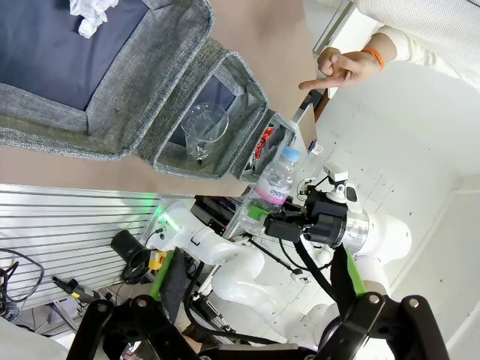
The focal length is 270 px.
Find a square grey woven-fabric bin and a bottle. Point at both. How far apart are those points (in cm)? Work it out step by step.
Square grey woven-fabric bin: pixel (137, 84), depth ≈ 33.0 cm
Bottle: pixel (265, 199), depth ≈ 45.2 cm
Offset across the image ≈ 23.9 cm
Depth offset = 45.2 - 33.0 = 12.2 cm
Distance = √(offset across the image² + depth offset²) = √(23.9² + 12.2²) = 26.8 cm
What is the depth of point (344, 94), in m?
3.434
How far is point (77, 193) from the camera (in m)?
0.552
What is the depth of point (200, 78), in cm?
36.8
